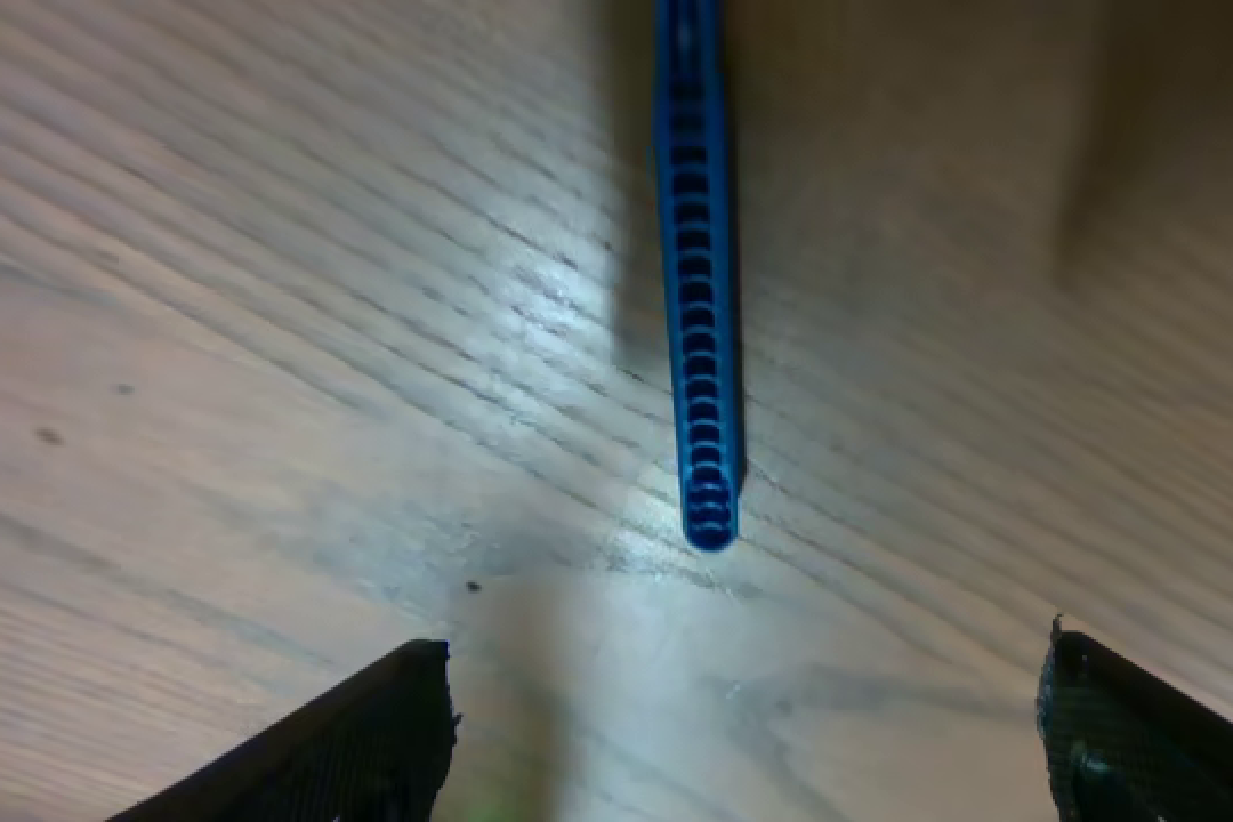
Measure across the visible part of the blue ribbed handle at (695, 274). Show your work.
Physical span ≈ 1.2 cm
Edge pixels: (664, 277), (737, 272)
Apparent span = √((737 - 664)² + (277 - 272)²) = 73 px
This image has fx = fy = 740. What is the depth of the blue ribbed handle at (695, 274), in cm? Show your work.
Depth = focal length · physical span / apparent span = 740 · 1.2 / 73 = 12.2 cm
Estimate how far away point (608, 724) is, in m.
0.187
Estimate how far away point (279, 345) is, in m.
0.141
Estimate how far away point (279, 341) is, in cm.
14.0
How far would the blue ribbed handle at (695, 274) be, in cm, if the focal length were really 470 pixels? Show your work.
Depth = focal length · physical span / apparent span = 470 · 1.2 / 73 = 7.7 cm
